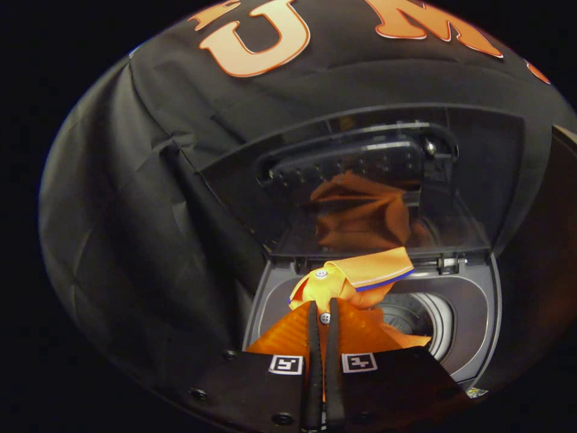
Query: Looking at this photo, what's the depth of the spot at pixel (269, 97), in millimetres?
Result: 432 mm.
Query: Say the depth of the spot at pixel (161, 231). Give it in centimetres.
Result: 56.0 cm.
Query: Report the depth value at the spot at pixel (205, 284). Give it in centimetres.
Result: 66.2 cm.
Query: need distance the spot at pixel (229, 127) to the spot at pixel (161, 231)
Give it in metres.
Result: 0.437 m.
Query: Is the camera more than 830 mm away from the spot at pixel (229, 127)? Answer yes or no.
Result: No.
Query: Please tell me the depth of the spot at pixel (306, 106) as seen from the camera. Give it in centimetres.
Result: 42.1 cm.
